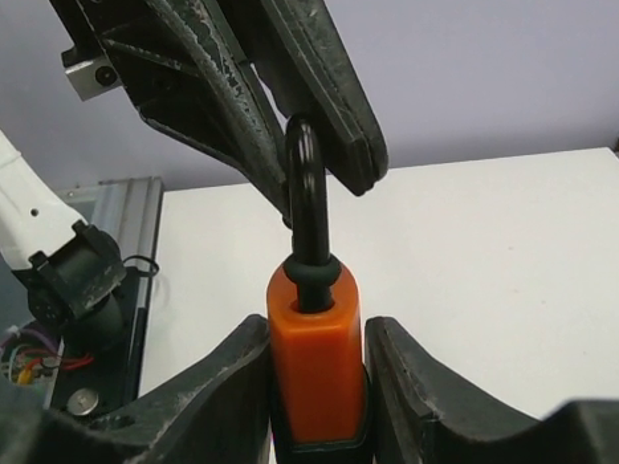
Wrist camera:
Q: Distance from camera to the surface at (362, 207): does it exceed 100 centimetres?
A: nope
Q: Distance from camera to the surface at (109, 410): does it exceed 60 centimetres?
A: nope
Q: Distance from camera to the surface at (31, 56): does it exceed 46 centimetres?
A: yep
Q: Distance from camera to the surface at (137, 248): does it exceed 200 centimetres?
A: nope
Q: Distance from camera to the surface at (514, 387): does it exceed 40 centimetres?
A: yep
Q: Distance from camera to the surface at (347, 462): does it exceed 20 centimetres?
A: nope
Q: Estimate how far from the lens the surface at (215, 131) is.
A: around 13.9 centimetres
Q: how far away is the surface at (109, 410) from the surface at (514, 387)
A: around 40.6 centimetres
